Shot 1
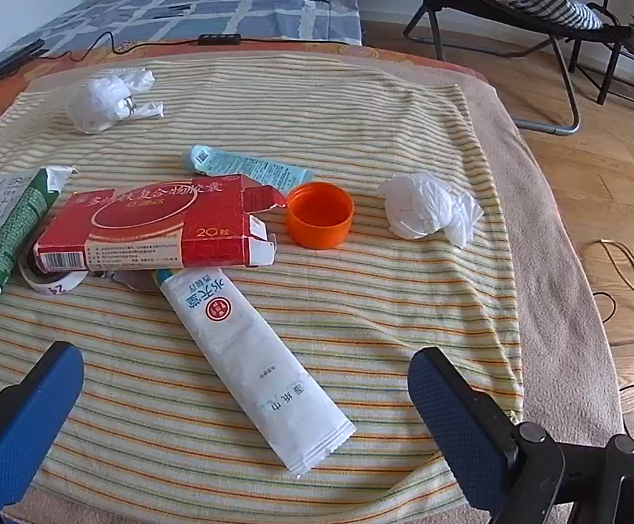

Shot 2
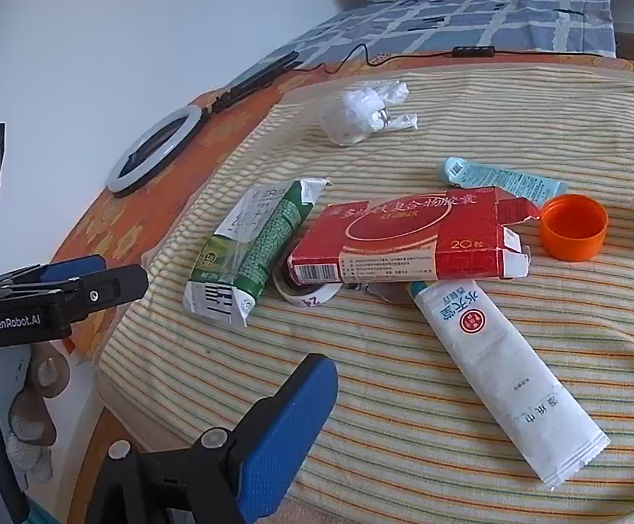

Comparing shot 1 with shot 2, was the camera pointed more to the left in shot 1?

no

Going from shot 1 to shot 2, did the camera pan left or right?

left

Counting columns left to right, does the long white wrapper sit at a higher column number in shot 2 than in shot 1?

yes

